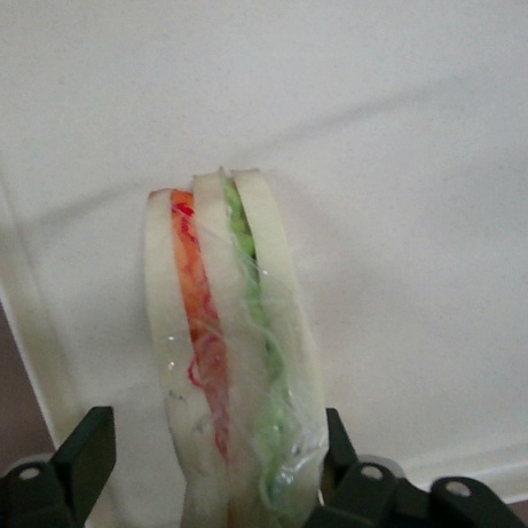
Question: To get the tool pointing straight at the wedge @ 230,367, which way do I go and by how much (m)?
Answer: right 0.006, then up 0.033

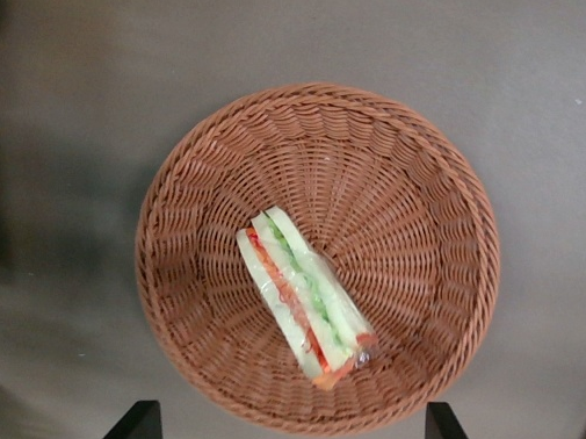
Question: To get the tool pointing straight at the basket @ 385,211, which way do I go and by how much (m)?
Answer: right 0.061, then up 0.059

